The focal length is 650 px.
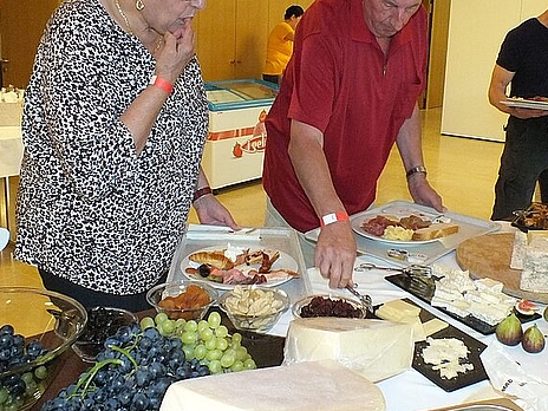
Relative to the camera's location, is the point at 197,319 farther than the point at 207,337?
Yes

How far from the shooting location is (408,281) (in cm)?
159

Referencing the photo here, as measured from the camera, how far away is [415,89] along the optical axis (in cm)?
239

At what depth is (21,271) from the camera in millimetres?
4041

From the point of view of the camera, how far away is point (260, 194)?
6245mm

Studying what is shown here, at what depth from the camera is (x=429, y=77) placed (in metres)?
13.1

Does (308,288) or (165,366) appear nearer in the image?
(165,366)

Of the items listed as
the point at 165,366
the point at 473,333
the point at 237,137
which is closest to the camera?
the point at 165,366

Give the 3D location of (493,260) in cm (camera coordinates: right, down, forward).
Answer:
(60, 15, 178)

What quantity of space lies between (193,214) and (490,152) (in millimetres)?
5005

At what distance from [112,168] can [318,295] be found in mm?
595

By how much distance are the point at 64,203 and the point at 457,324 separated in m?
0.96

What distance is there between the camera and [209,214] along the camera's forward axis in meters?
2.03

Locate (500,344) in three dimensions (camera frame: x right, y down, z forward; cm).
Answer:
(46, 28, 133)

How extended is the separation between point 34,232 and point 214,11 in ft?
21.3

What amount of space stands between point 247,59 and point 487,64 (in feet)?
12.1

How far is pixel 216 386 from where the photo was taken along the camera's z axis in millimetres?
674

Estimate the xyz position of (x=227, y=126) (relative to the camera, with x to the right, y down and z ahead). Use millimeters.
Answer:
(-435, -737, 6107)

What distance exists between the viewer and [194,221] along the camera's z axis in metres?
5.14

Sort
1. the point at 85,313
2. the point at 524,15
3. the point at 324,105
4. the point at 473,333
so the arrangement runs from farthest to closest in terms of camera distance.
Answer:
the point at 524,15 > the point at 324,105 > the point at 473,333 > the point at 85,313

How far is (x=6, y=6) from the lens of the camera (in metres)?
6.59

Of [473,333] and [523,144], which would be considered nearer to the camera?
[473,333]

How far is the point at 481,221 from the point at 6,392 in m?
1.60
